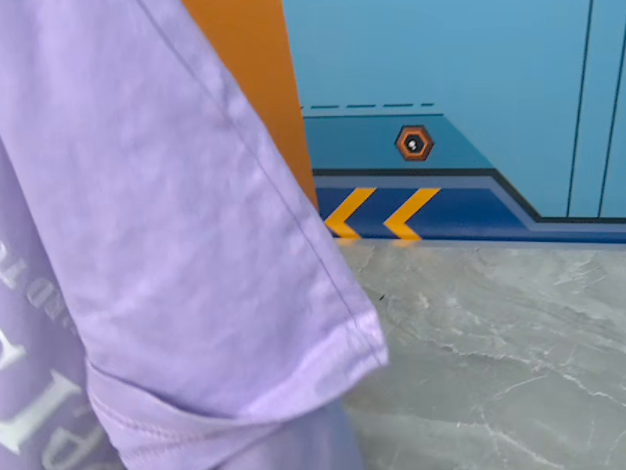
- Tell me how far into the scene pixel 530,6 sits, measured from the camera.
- Approx. 0.515 m.
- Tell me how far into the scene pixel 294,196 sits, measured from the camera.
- Approx. 0.210 m.
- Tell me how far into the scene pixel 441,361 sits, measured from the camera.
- Approx. 0.489 m.
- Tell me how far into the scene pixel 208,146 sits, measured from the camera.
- Approx. 0.204 m.
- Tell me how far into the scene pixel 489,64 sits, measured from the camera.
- Approx. 0.557 m.
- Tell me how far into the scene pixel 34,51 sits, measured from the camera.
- Approx. 0.199 m.
